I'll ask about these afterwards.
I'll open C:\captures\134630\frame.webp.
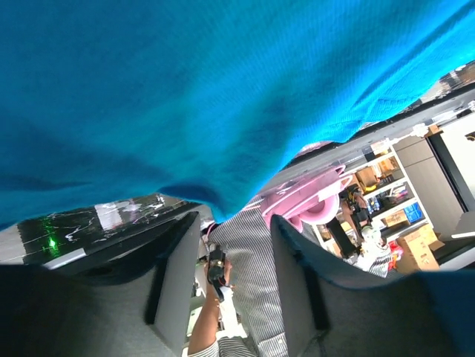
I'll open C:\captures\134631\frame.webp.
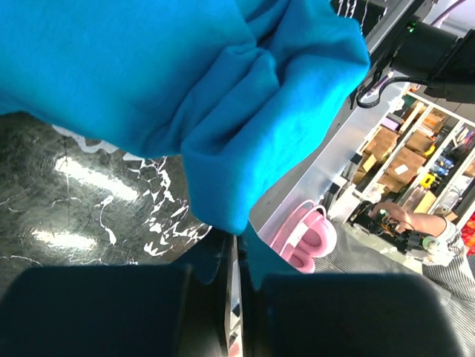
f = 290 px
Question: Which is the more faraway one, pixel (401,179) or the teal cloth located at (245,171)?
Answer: pixel (401,179)

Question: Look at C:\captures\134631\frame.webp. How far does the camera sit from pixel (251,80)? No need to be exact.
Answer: around 11 centimetres

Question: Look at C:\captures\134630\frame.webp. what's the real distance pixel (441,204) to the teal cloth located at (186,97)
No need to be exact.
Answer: around 450 centimetres

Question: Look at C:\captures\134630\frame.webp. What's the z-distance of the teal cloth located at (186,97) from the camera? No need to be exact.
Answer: around 5 centimetres

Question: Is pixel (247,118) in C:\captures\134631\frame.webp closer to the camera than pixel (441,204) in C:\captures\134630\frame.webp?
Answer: yes

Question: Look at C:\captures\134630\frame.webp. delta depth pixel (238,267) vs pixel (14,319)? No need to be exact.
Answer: around 108 centimetres

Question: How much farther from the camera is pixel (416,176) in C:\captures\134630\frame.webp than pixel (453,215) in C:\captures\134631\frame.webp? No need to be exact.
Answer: 54 centimetres

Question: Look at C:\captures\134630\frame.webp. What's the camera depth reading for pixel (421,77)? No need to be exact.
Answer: around 10 centimetres

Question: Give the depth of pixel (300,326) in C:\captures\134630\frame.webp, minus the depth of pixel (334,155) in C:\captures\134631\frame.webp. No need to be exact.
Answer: -50 centimetres

